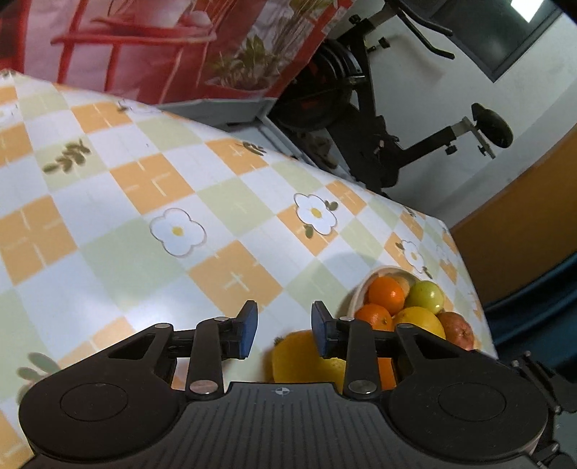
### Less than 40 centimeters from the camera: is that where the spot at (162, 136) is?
Yes.

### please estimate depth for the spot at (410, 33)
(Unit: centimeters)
91.8 centimeters or so.

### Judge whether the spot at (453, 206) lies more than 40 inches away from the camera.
Yes.

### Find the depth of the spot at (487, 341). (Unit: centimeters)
Roughly 38.6 centimeters.

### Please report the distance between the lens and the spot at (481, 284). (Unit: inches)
Estimated at 28.9 inches.

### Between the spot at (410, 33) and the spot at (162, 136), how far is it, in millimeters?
Best guess: 1384 millimeters.

